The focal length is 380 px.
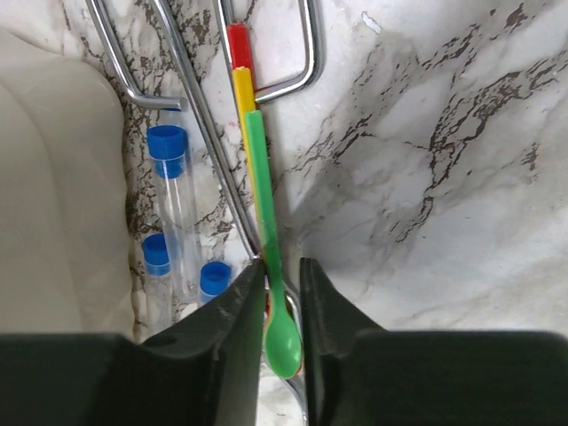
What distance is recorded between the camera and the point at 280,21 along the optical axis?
110 millimetres

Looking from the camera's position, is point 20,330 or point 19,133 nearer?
point 19,133

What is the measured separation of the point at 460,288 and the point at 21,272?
0.142 metres

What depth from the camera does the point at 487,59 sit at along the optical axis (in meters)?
0.094

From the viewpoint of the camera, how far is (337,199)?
132mm

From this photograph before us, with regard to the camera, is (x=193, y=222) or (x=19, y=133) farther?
(x=193, y=222)

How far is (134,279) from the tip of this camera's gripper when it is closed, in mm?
100

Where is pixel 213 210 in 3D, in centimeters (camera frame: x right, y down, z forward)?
(-2.9, -0.1, 15.9)

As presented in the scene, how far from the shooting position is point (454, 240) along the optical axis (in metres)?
0.123

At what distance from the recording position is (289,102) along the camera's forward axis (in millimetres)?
121

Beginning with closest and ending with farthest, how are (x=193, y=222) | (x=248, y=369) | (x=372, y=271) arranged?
(x=248, y=369) → (x=372, y=271) → (x=193, y=222)

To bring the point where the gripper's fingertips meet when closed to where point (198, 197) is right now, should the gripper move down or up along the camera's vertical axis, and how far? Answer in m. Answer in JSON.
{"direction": "up", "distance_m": 0.027}

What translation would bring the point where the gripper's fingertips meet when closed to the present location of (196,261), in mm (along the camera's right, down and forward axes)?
(-40, 1, 27)

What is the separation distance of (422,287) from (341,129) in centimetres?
6.5

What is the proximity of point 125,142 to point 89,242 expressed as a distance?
4.2 centimetres

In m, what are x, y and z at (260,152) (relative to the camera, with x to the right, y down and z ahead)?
(-0.007, -0.019, 0.124)

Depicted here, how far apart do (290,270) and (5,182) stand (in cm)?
9.8

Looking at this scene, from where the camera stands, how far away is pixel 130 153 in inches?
6.30

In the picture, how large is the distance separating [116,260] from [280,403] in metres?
0.121

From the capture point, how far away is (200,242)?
0.566 feet

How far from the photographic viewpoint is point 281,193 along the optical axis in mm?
140

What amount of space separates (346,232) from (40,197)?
97mm

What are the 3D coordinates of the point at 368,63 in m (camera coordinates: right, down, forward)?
(0.024, -0.042, 0.106)

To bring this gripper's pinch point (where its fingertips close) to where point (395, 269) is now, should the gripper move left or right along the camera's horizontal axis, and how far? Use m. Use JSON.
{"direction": "right", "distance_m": 0.040}

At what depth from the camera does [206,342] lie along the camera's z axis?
0.072 m

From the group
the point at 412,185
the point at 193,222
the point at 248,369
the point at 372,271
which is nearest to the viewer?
the point at 248,369

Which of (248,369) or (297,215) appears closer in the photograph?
(248,369)
